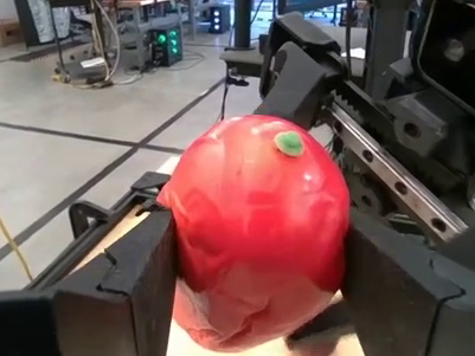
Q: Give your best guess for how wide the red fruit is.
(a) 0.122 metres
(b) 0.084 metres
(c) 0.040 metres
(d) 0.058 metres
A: c
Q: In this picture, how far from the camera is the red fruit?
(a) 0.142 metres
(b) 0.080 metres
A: b
